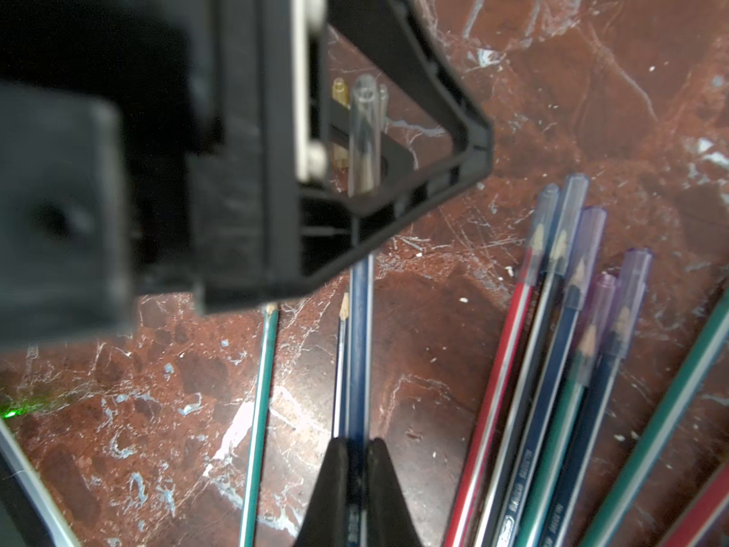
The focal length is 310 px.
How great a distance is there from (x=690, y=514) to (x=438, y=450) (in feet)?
0.320

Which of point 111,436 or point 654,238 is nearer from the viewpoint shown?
point 654,238

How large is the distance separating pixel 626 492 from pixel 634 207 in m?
0.116

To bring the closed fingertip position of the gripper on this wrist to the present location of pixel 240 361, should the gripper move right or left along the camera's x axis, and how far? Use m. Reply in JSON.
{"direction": "left", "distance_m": 0.067}

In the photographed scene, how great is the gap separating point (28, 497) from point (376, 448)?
23.7cm

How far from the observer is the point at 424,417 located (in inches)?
5.91

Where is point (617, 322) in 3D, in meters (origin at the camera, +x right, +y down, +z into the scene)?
(0.110, 0.020, 0.137)

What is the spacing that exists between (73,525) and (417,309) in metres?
0.229

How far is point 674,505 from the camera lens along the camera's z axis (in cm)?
13.2

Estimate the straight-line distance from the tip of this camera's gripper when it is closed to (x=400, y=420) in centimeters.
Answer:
6.2

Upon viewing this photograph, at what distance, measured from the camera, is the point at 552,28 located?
0.166 metres

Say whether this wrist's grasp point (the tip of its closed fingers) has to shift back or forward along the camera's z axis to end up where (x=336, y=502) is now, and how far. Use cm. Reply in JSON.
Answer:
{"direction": "back", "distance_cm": 2.7}

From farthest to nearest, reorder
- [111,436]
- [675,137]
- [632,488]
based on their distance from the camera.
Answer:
[111,436], [675,137], [632,488]

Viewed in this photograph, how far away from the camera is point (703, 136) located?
148 mm

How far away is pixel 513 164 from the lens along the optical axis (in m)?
0.160

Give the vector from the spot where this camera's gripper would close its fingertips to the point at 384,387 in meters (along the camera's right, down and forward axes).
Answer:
(0.012, 0.002, 0.060)

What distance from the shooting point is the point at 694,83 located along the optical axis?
15.2 centimetres

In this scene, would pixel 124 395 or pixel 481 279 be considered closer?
pixel 481 279

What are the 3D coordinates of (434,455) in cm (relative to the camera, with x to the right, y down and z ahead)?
(3.3, 8.1, 14.7)

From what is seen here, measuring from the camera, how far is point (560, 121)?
15.9 cm

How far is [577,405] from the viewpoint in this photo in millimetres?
135

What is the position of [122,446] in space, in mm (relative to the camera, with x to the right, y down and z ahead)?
(-141, 94, 173)

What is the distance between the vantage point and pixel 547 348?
0.145 metres

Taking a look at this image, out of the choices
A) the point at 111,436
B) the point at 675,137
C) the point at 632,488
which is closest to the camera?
the point at 632,488

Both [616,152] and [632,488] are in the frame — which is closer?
[632,488]

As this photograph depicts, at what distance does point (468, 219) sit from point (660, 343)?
9.7cm
